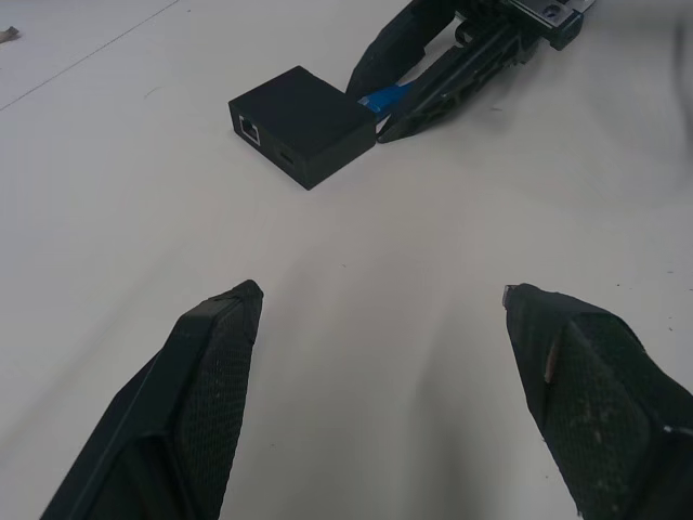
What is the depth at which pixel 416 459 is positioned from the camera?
0.133 meters

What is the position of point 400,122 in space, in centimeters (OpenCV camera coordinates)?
(2.6, -6.8, 20.9)

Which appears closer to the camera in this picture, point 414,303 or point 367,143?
point 414,303

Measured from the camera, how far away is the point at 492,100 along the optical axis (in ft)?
0.757

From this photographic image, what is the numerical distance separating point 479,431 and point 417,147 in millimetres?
136

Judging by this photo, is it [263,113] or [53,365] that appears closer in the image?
[53,365]

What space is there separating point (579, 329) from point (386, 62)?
0.638ft

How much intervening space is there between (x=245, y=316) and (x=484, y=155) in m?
0.159

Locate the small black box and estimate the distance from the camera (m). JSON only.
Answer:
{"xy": [304, 125], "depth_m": 0.201}

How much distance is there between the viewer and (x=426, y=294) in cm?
16.6

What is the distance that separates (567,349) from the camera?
7.3 cm

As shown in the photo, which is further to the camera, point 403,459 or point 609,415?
point 403,459

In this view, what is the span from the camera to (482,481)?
12.9 centimetres

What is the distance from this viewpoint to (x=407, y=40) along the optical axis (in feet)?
0.746

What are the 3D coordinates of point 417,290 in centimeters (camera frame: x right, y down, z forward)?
(2.7, 1.1, 16.7)

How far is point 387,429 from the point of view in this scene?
13.8cm

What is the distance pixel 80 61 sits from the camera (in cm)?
26.3

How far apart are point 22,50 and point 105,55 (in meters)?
0.056
